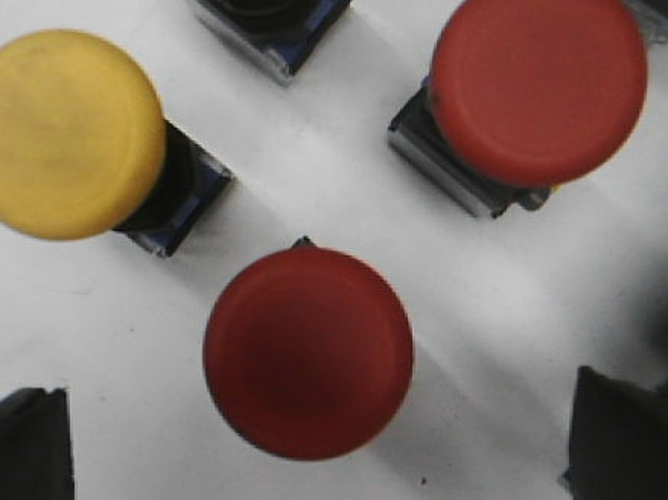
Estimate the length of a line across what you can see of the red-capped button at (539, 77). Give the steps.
Real size ≈ 3.8 cm
Endpoints: (464, 2), (614, 152)
Size in the image = √((614 − 464)² + (152 − 2)²) = 212 px
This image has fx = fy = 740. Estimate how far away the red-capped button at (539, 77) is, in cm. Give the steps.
Distance from the camera = focal length × real size ÷ size in the image = 740 × 3.8 ÷ 212 = 13.3 cm
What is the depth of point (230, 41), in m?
0.203
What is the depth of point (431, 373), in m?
0.206
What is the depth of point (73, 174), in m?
0.134
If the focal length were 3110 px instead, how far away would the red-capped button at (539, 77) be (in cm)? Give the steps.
Distance from the camera = focal length × real size ÷ size in the image = 3110 × 3.8 ÷ 212 = 55.7 cm
